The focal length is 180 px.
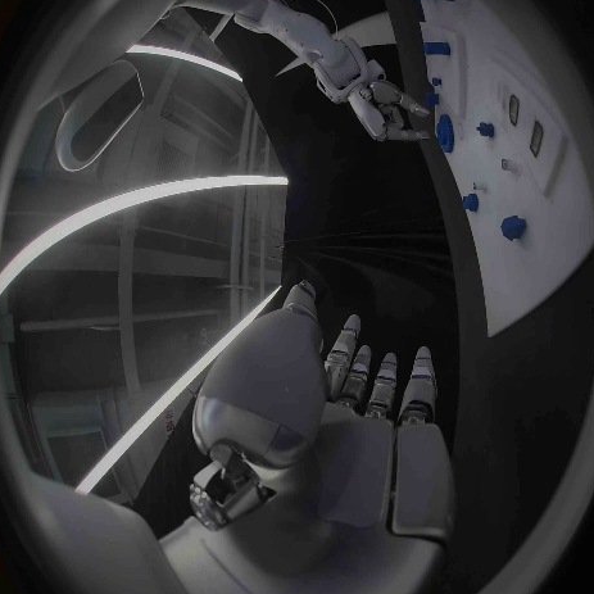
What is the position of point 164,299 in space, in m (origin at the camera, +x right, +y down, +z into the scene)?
(-1.667, 0.023, 1.815)

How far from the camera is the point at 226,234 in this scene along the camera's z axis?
232.8cm

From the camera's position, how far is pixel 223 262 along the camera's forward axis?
2.307m

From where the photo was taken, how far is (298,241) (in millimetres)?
1522

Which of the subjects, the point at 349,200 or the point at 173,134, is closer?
the point at 349,200

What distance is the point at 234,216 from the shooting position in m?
2.313

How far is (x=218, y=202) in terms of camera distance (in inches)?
87.64

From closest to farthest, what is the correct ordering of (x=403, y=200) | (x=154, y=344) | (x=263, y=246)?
(x=403, y=200), (x=154, y=344), (x=263, y=246)

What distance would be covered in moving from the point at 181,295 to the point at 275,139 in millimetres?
1844

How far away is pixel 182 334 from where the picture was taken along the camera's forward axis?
6.709 ft

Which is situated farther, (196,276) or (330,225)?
(196,276)

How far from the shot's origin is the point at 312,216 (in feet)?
4.658

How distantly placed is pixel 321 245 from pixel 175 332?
2063mm

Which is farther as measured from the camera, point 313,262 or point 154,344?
point 154,344

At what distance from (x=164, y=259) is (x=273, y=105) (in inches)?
70.05

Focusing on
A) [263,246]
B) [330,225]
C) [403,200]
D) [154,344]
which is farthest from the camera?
[263,246]

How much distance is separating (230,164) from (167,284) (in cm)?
169.2

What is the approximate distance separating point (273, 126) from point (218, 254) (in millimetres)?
1553

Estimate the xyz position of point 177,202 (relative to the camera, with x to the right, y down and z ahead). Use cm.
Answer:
(-156.5, -99.4, 182.8)

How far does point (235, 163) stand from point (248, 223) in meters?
0.912

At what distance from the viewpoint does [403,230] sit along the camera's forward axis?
986 millimetres

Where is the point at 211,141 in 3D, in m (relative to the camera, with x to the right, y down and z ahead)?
(-1.316, -1.887, 2.044)

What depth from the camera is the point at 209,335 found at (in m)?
2.204
